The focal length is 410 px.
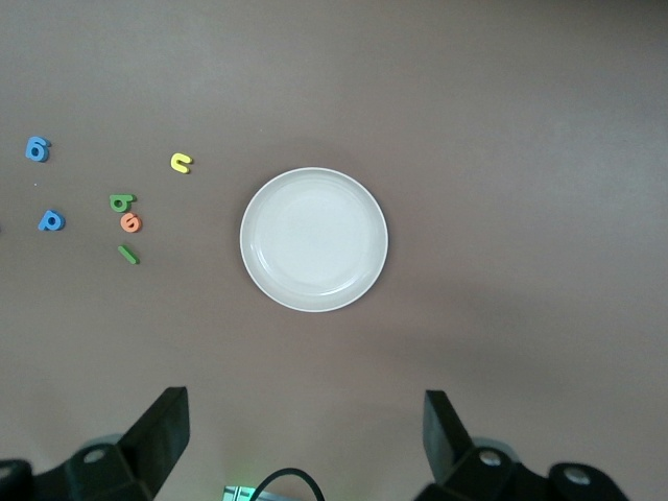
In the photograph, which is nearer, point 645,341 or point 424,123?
point 424,123

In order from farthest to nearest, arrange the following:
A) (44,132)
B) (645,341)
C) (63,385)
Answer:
1. (63,385)
2. (645,341)
3. (44,132)

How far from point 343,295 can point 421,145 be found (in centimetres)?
23.0

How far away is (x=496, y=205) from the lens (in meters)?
0.550

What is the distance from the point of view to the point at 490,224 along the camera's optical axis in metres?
0.556

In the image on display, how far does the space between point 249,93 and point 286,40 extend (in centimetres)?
8.1

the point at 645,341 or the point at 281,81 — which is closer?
the point at 281,81

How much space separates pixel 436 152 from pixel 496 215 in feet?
0.393

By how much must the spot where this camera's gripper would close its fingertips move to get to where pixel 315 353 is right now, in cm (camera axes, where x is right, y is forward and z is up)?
(-2.1, 44.3, -9.2)

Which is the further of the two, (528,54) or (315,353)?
(315,353)

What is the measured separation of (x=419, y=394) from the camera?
61.6 centimetres

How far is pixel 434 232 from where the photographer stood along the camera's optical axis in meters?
0.561

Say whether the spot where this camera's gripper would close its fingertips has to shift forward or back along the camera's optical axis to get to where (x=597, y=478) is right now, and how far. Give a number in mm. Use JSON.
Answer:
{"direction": "back", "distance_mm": 70}

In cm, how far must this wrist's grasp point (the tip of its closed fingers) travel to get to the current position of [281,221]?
41.2

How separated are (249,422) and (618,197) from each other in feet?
2.066

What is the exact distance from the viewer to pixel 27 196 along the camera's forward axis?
0.566 meters

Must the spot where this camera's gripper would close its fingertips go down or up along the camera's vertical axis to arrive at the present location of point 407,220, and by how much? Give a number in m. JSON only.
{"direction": "up", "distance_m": 0.103}

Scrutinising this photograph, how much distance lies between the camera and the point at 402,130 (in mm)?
532

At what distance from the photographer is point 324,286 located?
1.894ft

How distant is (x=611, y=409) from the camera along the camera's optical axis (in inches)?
24.09

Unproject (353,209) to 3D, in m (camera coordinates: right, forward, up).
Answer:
(0.023, 0.549, 0.058)

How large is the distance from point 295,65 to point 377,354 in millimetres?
418

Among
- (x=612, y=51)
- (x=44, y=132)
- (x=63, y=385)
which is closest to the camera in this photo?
(x=612, y=51)

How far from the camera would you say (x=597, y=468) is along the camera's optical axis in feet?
2.074

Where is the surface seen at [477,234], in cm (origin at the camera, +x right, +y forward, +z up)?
(19.5, 56.0, 2.5)

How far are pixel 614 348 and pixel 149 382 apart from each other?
706 millimetres

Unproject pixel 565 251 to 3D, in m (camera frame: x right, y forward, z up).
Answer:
(0.320, 0.561, 0.002)
